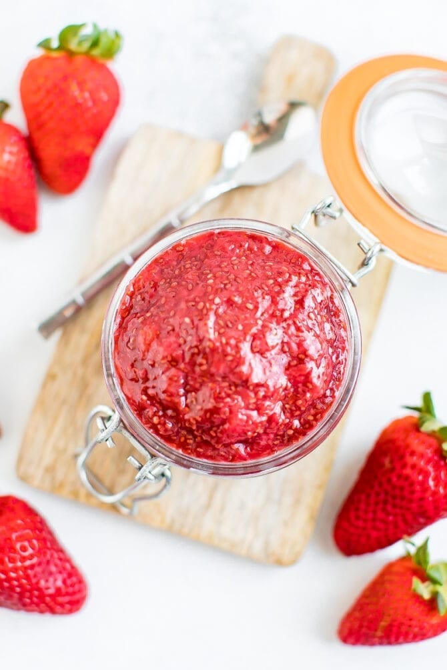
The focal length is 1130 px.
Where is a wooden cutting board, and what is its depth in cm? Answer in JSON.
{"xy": [78, 351], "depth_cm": 45.2}
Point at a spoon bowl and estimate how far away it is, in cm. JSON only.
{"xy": [269, 143], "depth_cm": 45.5}
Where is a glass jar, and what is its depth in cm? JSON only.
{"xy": [162, 448], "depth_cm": 37.9}
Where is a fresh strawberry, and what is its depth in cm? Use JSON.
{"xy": [69, 103], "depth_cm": 44.2}
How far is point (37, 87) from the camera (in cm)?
44.3
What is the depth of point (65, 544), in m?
0.45
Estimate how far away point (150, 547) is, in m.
0.45
